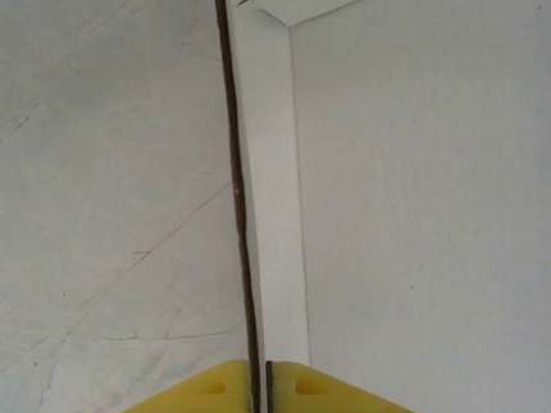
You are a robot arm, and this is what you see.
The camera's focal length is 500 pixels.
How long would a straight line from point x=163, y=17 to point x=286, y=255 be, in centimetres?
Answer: 11.4 cm or so.
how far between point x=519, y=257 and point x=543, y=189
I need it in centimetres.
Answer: Roughly 2.7 cm in a straight line.
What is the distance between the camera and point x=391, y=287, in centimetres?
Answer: 20.7 cm.
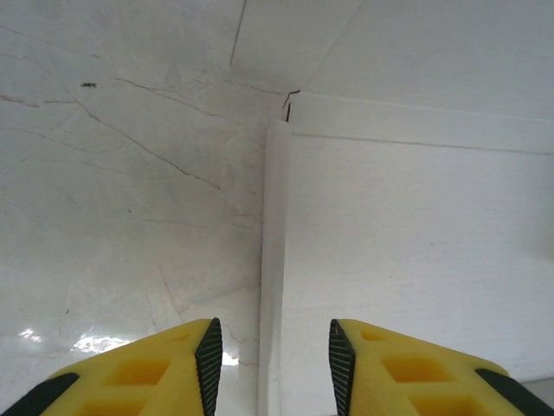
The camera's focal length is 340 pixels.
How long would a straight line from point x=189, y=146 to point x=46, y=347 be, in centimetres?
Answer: 9.1 cm or so.
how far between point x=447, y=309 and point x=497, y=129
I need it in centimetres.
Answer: Roughly 9.3 cm in a straight line.
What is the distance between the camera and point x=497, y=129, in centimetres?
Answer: 16.7 cm.
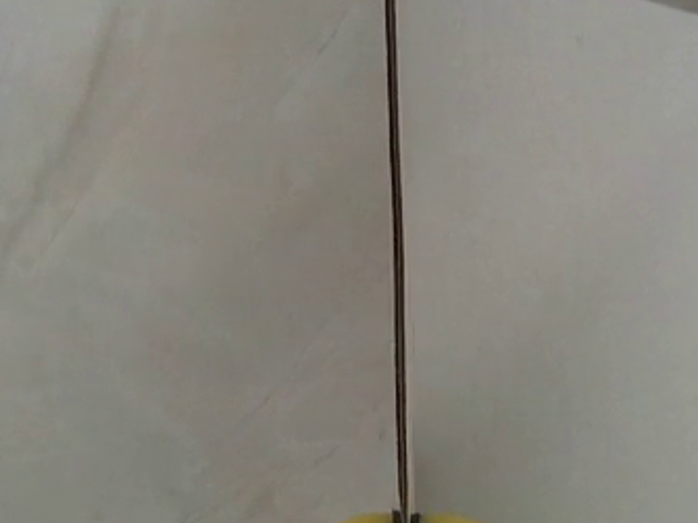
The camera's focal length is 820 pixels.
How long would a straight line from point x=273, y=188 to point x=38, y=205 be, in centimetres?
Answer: 8.5 cm or so.
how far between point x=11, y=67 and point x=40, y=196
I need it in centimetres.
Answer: Roughly 4.7 cm in a straight line.
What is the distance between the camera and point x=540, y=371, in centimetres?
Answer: 19.7 cm.
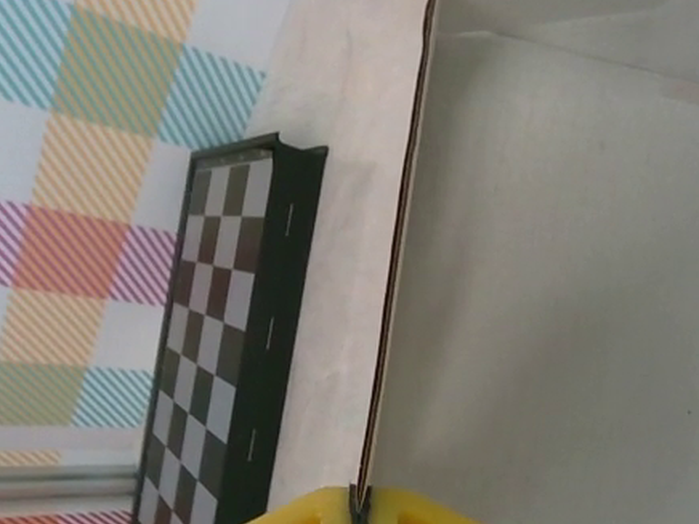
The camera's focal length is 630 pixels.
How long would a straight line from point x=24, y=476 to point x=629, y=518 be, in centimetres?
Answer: 74.5 cm or so.
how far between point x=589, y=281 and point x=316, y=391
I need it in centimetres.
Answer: Roughly 33.4 cm in a straight line.
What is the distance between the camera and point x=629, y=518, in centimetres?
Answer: 10.2 cm.
